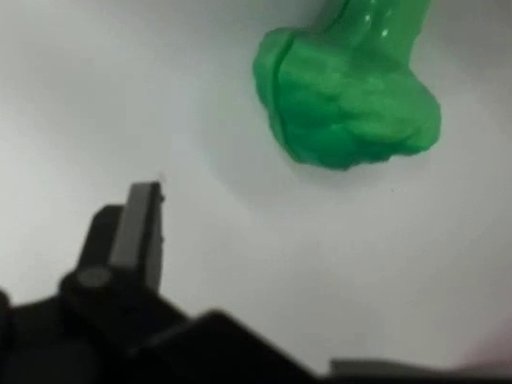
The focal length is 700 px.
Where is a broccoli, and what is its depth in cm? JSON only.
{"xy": [340, 79], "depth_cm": 18.1}
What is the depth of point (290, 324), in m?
0.264
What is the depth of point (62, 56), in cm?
23.3
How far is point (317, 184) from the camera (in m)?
0.244
